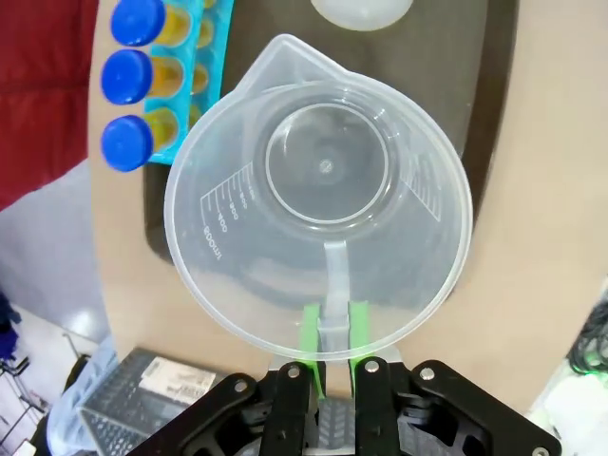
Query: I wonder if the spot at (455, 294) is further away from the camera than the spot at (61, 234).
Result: no
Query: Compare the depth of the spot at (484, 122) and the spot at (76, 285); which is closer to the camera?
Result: the spot at (484, 122)
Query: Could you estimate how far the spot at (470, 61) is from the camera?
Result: 234 mm
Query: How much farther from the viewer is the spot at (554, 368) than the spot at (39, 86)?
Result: 64 mm
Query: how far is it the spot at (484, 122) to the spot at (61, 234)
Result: 1916 mm
